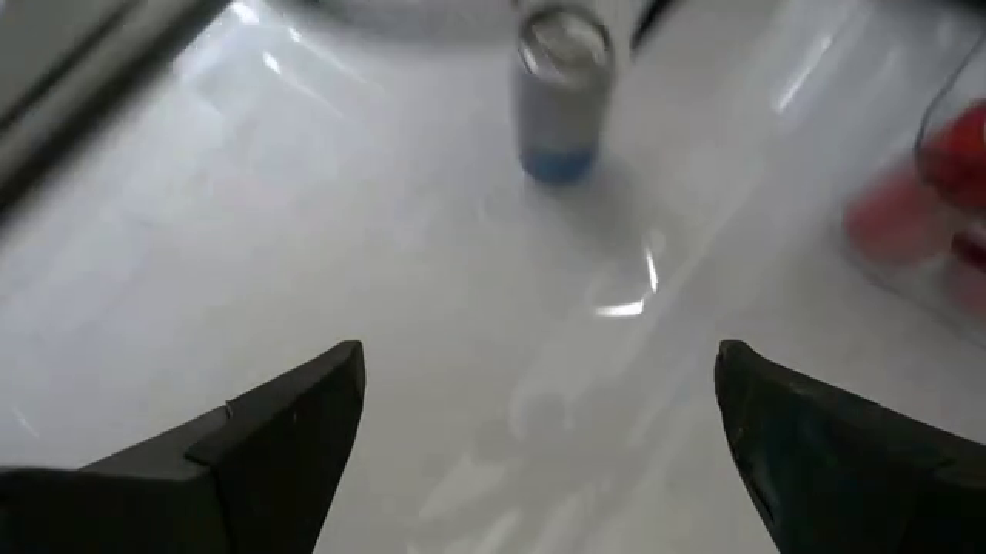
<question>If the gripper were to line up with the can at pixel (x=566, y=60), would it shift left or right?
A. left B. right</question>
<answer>B. right</answer>
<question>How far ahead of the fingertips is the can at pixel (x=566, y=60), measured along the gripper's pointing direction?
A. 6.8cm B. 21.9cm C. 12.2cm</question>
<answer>B. 21.9cm</answer>
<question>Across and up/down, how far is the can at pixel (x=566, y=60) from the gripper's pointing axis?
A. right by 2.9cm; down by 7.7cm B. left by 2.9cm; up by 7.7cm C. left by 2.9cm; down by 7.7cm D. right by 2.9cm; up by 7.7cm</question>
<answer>D. right by 2.9cm; up by 7.7cm</answer>
